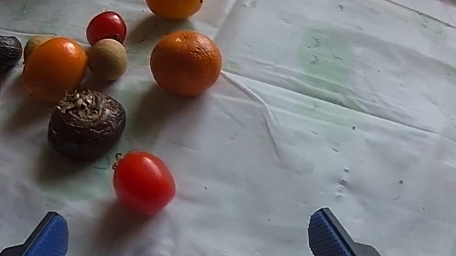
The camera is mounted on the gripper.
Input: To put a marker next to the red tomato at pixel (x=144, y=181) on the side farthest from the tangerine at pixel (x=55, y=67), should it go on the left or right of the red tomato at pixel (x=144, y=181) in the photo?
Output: Right.
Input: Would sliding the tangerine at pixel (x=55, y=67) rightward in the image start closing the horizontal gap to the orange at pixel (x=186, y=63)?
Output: Yes.
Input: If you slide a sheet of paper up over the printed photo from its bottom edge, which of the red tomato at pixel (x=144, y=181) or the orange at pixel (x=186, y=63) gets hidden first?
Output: The red tomato.
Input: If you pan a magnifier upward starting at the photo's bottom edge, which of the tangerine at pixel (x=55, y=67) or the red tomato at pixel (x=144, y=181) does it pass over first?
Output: The red tomato.
